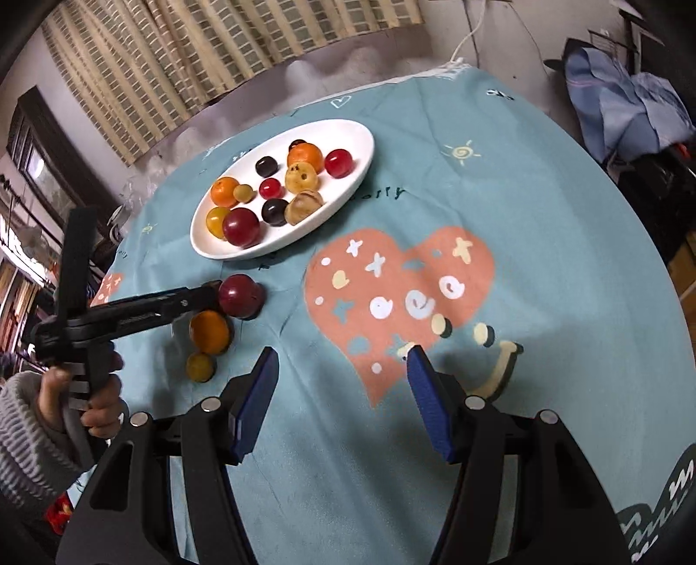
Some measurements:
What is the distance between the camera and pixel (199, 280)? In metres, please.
0.290 m.
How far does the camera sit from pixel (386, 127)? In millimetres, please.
308 mm.
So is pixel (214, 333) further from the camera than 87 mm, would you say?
Yes.
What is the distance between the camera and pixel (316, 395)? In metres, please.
0.169 m.
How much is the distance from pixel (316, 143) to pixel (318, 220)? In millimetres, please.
182 mm.
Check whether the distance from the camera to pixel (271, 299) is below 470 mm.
Yes.
